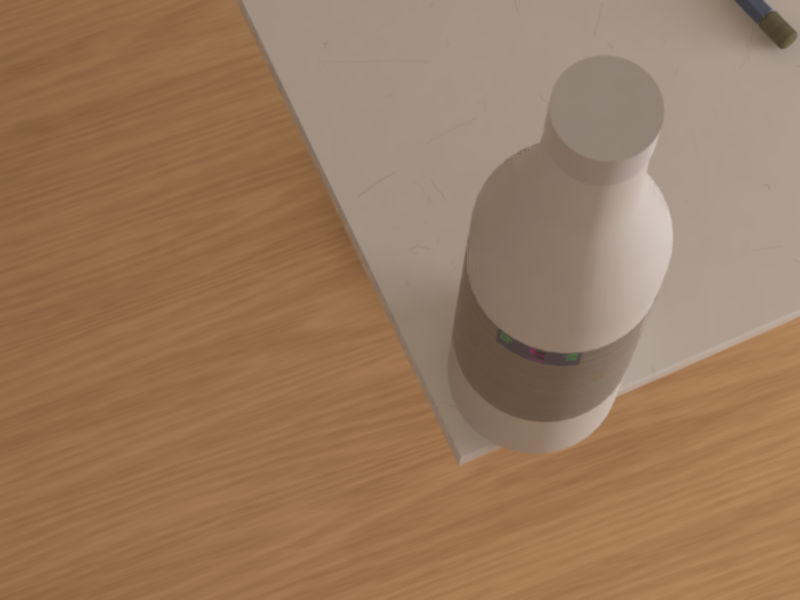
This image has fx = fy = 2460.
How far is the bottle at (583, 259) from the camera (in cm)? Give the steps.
True size ~ 5.8 cm
Opposite edges: (471, 222), (660, 285)
Apparent size = sqrt((660 - 471)**2 + (285 - 222)**2) = 199 px
Distance from the camera = focal length * true size / apparent size = 2460 * 5.8 / 199 = 71.7 cm
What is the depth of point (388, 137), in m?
0.883
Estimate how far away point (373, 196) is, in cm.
87.6
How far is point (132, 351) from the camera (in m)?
0.993
